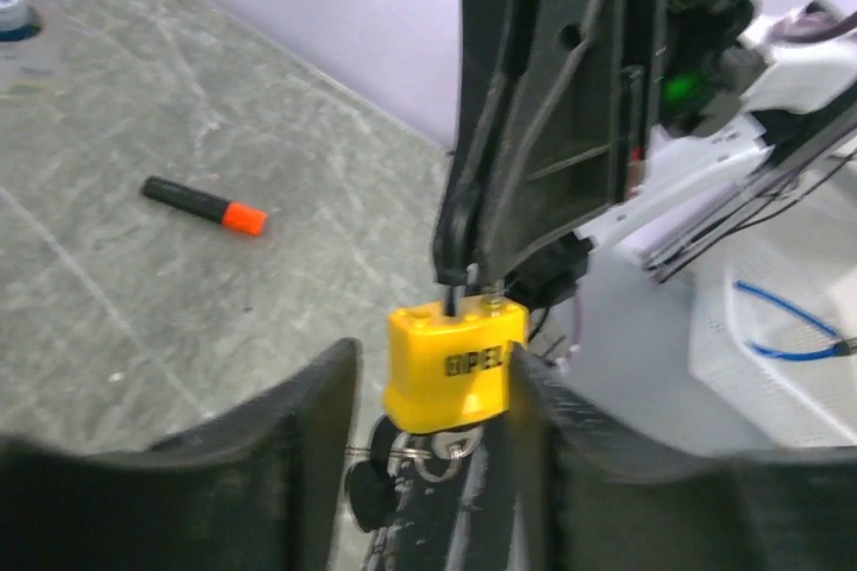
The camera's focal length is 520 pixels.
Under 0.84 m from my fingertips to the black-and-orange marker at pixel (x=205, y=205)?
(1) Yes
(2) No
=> (1) Yes
